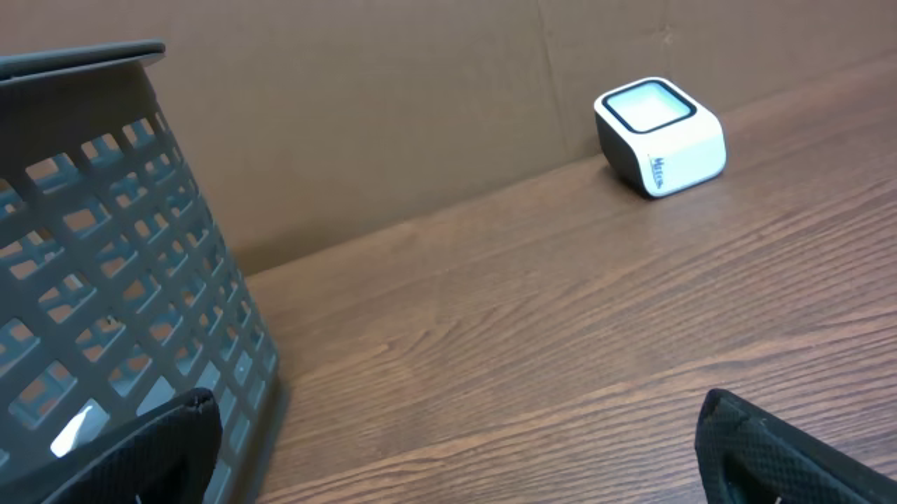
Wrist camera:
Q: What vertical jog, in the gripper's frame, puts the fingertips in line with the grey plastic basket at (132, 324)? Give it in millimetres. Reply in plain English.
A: The TCP, moving up or down in gripper coordinates to center on the grey plastic basket at (132, 324), needs to go 59 millimetres down.
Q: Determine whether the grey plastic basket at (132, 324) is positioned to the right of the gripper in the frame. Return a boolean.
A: False
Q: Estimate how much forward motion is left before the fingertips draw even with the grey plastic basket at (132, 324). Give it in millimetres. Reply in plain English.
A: To be level with the grey plastic basket at (132, 324), the gripper must still advance 116 millimetres.
